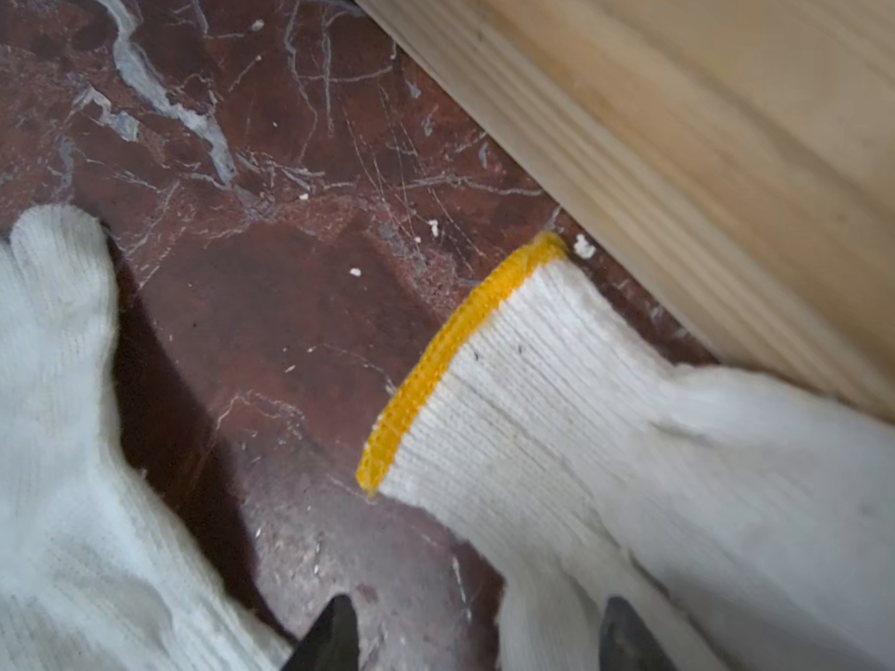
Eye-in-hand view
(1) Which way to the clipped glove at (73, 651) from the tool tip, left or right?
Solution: Left, judging by the image.
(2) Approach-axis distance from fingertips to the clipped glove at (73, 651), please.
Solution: Looks like 2.1 centimeters.
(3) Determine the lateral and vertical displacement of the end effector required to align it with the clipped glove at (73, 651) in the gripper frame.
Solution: Shift 10.3 centimeters to the left and 4.3 centimeters down.
